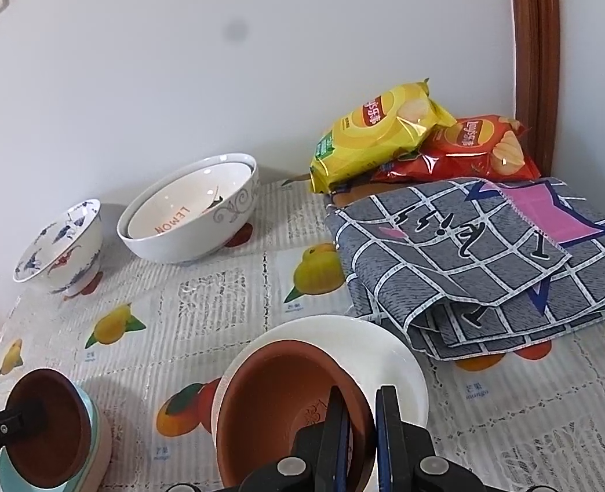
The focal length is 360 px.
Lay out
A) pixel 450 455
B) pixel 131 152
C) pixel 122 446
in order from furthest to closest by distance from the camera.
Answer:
pixel 131 152, pixel 122 446, pixel 450 455

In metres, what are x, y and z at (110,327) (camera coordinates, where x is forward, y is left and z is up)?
(0.364, 0.225, -0.082)

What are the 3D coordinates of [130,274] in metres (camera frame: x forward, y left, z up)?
(0.447, 0.236, -0.030)

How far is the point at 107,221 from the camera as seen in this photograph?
0.56 m

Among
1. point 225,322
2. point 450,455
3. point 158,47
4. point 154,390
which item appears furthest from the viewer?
point 158,47

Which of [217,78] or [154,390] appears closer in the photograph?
[154,390]

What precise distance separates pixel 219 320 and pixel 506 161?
1.119 feet

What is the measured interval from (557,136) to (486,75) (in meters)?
0.15

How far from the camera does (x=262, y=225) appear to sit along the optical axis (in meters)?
0.45

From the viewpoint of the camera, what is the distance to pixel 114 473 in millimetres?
224

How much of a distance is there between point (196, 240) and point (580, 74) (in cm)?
55.6

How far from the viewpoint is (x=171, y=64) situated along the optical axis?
444 mm

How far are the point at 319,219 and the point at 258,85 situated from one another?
22.5 cm

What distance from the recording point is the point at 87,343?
352mm

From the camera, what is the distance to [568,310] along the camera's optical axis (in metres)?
0.21

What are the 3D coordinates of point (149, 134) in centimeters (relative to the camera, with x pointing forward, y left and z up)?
(49.5, 23.7, 17.6)

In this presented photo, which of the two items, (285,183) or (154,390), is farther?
(285,183)

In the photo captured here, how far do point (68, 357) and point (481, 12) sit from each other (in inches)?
28.81

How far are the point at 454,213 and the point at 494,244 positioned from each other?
1.83 inches

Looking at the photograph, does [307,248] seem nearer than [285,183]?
Yes

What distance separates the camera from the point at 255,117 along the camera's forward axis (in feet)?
1.65

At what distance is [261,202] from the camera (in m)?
0.50

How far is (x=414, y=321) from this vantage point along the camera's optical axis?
0.23 meters
